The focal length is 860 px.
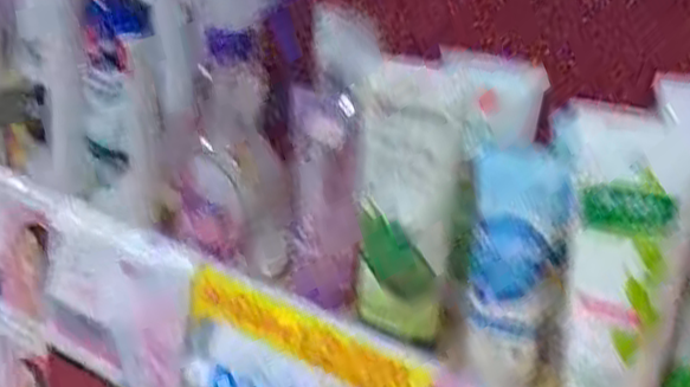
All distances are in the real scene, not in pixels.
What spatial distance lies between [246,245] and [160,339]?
0.514ft

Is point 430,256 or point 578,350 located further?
point 430,256

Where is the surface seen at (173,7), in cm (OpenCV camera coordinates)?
(-10.8, -11.7, 54.1)

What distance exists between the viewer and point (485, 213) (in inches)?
16.96

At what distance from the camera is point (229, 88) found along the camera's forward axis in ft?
1.866

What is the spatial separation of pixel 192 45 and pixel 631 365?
1.234 ft

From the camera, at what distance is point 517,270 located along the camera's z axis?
41.9 centimetres

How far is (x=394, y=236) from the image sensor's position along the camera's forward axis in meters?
0.468

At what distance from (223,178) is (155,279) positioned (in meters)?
0.157

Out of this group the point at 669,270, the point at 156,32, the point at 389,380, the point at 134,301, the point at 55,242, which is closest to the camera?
the point at 389,380

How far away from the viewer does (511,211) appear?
423 mm

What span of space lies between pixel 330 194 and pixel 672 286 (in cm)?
20.4

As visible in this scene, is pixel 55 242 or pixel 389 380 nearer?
pixel 389 380

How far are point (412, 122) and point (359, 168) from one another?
1.82 inches

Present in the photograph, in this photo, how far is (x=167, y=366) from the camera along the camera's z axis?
412 millimetres

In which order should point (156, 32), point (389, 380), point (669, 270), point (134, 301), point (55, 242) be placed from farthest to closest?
point (156, 32) → point (55, 242) → point (134, 301) → point (669, 270) → point (389, 380)

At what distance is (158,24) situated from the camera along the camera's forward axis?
22.39 inches

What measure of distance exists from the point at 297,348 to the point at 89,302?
161mm

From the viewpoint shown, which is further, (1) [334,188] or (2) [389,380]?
(1) [334,188]

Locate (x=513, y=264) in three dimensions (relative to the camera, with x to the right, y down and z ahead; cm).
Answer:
(8.3, 3.5, 42.1)

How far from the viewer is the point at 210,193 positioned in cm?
56.7

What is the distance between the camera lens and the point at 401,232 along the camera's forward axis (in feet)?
1.525

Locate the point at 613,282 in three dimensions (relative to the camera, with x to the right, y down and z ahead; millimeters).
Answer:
(119, 39, 376)
